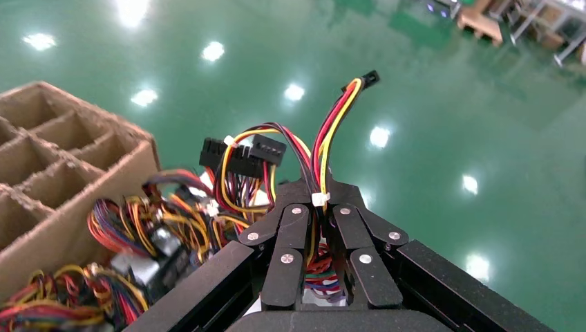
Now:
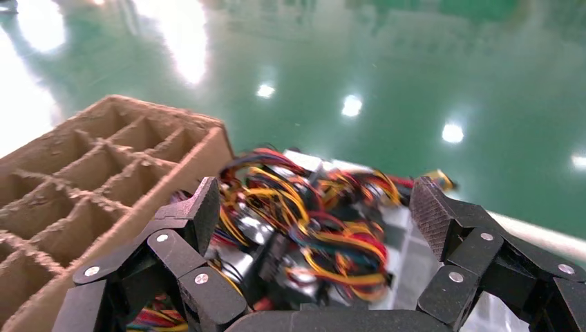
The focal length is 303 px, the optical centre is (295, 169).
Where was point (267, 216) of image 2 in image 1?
[177, 232]
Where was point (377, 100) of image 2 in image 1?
[298, 127]
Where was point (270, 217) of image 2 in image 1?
[180, 233]
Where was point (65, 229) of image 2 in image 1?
out of view
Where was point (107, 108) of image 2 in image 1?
[33, 95]
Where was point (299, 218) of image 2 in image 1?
[201, 245]
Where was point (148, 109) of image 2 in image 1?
[80, 106]
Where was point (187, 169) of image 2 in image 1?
[112, 180]
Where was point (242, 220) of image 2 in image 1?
[156, 232]
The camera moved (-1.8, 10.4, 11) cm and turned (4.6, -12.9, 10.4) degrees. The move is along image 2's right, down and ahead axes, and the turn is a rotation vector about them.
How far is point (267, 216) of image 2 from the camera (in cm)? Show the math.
Match in image 1: (177, 232)
Lens distortion: small
Corrected for the turn = (177, 232) rotated by (-4.6, 12.9, -10.4) degrees = (263, 267)
Shift in y = 267 - 216 = 51 px
Pixels from centre = 267 - 169 = 98 px
Depth = (focal length * move down - pixels from centre * move ahead) / shift = (303 * 10.4 - 98 * 11) / 51 = (3151.2 - 1078) / 51 = 2073.2 / 51 = 40.7 cm
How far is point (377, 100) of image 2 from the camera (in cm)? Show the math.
Match in image 1: (298, 127)
Lens distortion: small
Corrected for the turn = (298, 127) rotated by (-4.6, 12.9, -10.4) degrees = (361, 145)
Shift in y = 145 - 100 = 45 px
Pixels from centre = 145 - 169 = -24 px
Depth = (focal length * move down - pixels from centre * move ahead) / shift = (303 * 10.4 - (-24) * 11) / 45 = (3151.2 - (-264)) / 45 = 3415.2 / 45 = 75.9 cm
